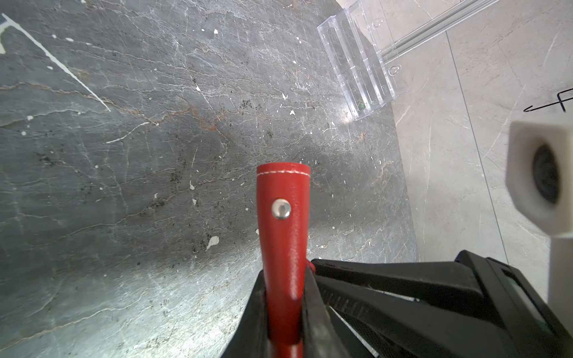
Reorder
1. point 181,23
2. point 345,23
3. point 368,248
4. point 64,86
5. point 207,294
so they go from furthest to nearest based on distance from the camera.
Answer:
point 345,23, point 368,248, point 181,23, point 207,294, point 64,86

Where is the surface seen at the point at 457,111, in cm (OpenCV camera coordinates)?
(51.4, -16.3, 59.8)

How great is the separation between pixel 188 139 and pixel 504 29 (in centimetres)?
83.1

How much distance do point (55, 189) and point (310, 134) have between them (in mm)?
277

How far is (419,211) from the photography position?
64.4cm

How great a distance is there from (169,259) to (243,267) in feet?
0.23

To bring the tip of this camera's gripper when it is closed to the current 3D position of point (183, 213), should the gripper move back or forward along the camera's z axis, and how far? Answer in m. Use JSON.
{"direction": "forward", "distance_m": 0.078}

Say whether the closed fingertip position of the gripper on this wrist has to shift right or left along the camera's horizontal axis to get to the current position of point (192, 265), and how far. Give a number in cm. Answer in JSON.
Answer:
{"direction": "left", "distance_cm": 7.9}

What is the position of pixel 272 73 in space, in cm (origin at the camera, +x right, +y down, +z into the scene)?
(-1.9, -12.9, 28.6)

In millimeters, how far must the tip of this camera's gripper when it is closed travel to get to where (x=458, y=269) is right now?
88

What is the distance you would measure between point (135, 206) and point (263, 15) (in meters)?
0.29

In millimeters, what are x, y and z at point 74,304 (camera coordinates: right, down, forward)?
(-129, 77, 121)

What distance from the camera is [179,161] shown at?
178 millimetres

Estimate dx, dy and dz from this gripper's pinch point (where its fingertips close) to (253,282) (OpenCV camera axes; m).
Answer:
(-0.033, 0.057, 0.111)

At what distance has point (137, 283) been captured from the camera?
0.14 meters

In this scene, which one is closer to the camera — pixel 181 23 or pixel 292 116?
pixel 181 23

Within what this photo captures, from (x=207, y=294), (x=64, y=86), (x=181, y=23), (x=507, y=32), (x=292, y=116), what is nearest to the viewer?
(x=64, y=86)

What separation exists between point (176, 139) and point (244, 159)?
70mm

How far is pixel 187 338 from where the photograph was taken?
0.16 meters

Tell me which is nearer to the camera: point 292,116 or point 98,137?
point 98,137

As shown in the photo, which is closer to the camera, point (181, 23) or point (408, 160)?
point (181, 23)

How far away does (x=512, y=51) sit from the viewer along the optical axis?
20.62 inches

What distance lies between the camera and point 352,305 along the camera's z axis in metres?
0.09

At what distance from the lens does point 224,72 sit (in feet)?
0.75

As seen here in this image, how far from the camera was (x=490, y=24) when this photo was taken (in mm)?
558

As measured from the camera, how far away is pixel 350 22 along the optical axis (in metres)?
0.41

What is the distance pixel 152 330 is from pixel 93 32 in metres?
0.21
